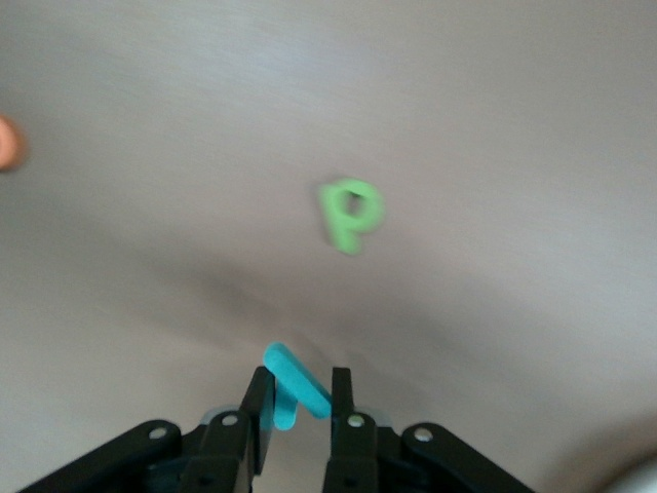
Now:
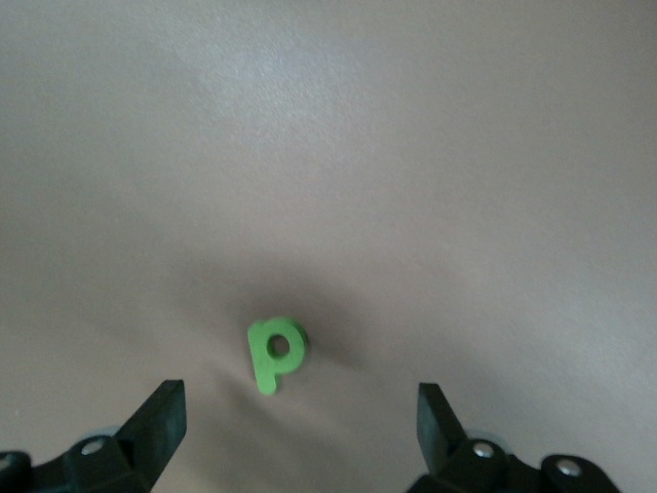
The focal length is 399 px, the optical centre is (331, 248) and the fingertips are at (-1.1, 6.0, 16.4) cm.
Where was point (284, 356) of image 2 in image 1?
[361, 215]
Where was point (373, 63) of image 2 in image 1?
out of view
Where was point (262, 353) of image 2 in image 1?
[339, 212]
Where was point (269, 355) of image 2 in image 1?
[346, 214]
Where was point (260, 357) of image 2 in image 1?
[337, 216]
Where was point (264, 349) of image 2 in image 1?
[341, 208]
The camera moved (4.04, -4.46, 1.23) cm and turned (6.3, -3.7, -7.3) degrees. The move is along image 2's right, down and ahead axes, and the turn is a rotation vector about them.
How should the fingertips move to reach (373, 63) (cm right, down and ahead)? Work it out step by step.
In image 1: out of view, so can't triangulate
Depth by eye ≈ 17.1 cm
Right of the camera = (x - centre x) * depth / focal length = (373 - 331) * 17.1 / 399 = 1.8 cm
Down from the camera = (y - centre y) * depth / focal length = (63 - 248) * 17.1 / 399 = -7.9 cm
Offset = (right, down, depth) - fingertips = (1.8, -7.9, 17.1) - (-1.1, 6.0, 16.4) = (2.9, -13.9, 0.7) cm
If I closed now, would that point be between the fingertips? no
